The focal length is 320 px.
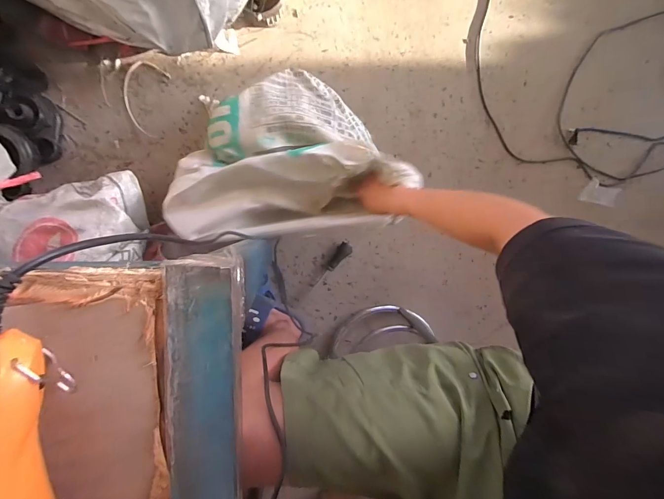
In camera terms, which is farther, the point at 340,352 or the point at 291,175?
the point at 340,352

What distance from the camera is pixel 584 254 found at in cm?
23.8

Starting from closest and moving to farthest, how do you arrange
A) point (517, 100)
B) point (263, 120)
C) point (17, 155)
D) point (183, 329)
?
1. point (183, 329)
2. point (263, 120)
3. point (17, 155)
4. point (517, 100)

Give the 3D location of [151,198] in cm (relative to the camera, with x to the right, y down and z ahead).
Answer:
(-49.8, -14.0, 89.6)

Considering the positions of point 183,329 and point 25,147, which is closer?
point 183,329

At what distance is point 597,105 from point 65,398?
5.020 ft

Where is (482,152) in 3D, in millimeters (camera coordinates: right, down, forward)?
(486, -313, 1048)

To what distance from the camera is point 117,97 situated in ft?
2.938

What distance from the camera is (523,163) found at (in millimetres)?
1068

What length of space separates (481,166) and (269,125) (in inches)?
28.17

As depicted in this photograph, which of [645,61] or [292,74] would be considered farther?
[645,61]

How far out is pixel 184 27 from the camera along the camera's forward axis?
2.370ft

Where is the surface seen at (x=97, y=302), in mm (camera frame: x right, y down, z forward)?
(-145, 32, 200)

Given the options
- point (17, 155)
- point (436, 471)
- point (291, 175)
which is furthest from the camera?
point (17, 155)

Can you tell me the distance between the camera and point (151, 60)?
884mm

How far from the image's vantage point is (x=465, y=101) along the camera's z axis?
40.69 inches

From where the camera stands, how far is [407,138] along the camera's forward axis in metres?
1.005

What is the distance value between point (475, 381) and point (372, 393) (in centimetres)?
14.6

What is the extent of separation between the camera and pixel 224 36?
90.3 centimetres

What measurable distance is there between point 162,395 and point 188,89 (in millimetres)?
929

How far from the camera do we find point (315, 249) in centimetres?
97.4

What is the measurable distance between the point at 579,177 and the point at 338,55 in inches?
35.67

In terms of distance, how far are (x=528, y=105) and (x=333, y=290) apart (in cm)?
87.7
